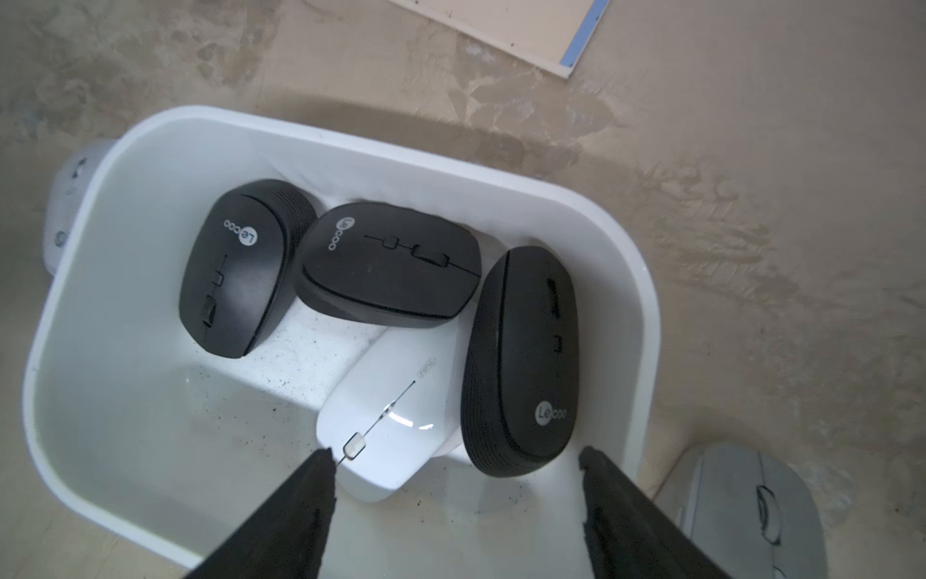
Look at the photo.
<question>Are the gripper and the glossy white mouse at column 396, row 425 aligned to within 3 cm?
(a) Yes (b) No</question>
<answer>b</answer>
<question>The distance from the gripper fingertips to the black mouse at column 390, row 265 is what?
(a) 16.4 cm (b) 8.7 cm</question>
<answer>b</answer>
<question>Move the end effector until it points at the grey mouse at column 751, row 512 — how far in each direction, sideways and vertical?
(a) left: 12.5 cm; down: 5.4 cm (b) left: 12.5 cm; up: 5.4 cm (c) right: 12.5 cm; down: 5.4 cm (d) right: 12.5 cm; up: 5.4 cm</question>
<answer>c</answer>
<question>Tell me how far into the scene the glossy white mouse at column 396, row 425 sits, measured from the camera.
(a) 16.0 cm (b) 24.3 cm</question>
<answer>a</answer>
<question>Estimate the camera's range to the grey mouse at column 751, row 512.
(a) 1.4 cm (b) 6.5 cm (c) 13.9 cm (d) 3.0 cm</question>
<answer>c</answer>
